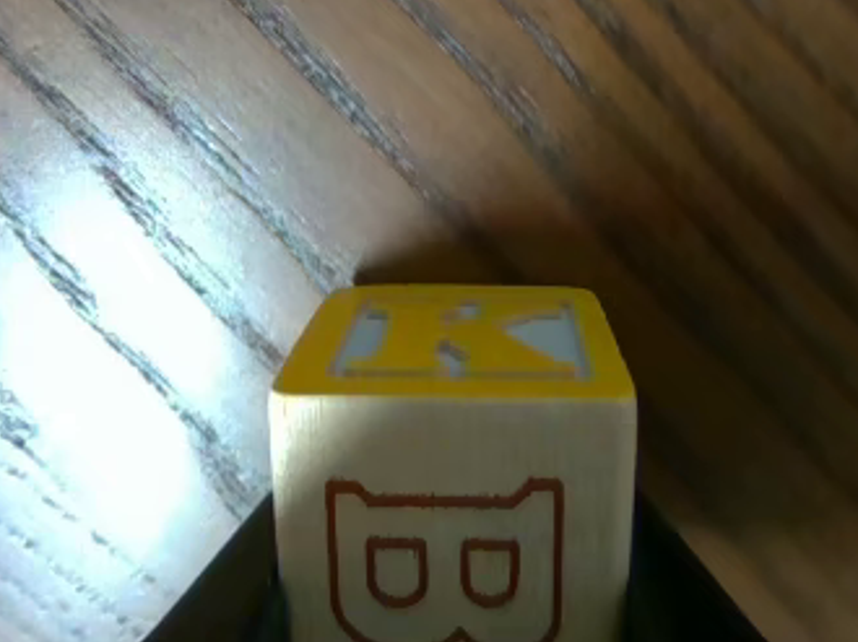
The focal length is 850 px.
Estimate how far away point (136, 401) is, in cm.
10.6
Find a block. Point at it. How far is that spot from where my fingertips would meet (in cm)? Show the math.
Where the fingertips would meet: pixel (440, 558), depth ≈ 9.5 cm
Block: pixel (453, 396), depth ≈ 7.0 cm
Forward = object depth - fingertip depth = 7.0 - 9.5 = -2.5 cm
Right of the fingertips ≈ 0.1 cm
Down from the fingertips ≈ -2.3 cm
Straight-line distance = √(forward² + right² + down²) = √((-2.5)² + 0.1² + (-2.3)²) = 3.4 cm
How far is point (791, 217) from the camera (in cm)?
9.2
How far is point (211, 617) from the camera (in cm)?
6.4
